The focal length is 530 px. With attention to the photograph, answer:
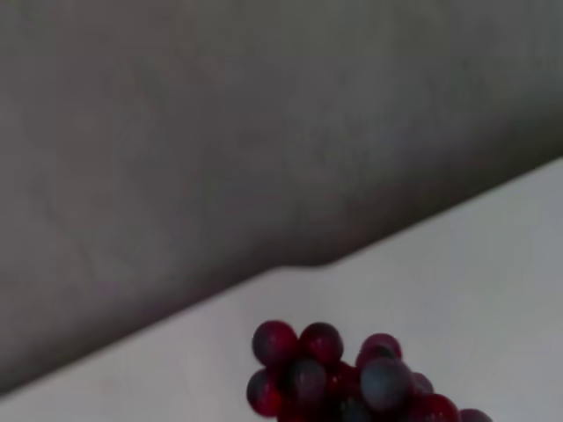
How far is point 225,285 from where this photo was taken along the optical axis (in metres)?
0.55

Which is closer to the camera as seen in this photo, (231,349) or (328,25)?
(328,25)

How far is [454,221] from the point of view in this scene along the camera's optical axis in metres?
0.50

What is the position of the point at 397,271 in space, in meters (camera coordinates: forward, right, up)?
(0.478, 0.108, -0.052)

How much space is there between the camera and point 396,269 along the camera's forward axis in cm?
48.0

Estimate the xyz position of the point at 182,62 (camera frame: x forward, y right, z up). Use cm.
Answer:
(37.4, -6.5, 10.5)

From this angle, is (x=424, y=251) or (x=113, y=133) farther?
(x=424, y=251)

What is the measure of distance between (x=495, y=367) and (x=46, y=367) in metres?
0.41

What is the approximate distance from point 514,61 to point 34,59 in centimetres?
37.9

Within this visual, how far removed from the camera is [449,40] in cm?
43.0

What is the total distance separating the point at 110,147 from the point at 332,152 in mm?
187

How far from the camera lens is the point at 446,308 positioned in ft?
1.47

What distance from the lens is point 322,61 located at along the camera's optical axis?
16.01 inches

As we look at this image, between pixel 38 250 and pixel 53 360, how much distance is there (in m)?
0.15

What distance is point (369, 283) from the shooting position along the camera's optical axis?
47.7 centimetres

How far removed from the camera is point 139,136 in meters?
0.40

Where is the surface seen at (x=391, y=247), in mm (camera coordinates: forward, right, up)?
(495, 107, -32)

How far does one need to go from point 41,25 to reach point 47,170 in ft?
0.36

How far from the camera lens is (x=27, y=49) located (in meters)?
0.34

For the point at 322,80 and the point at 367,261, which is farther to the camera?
the point at 367,261

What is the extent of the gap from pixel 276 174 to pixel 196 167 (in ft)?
0.24
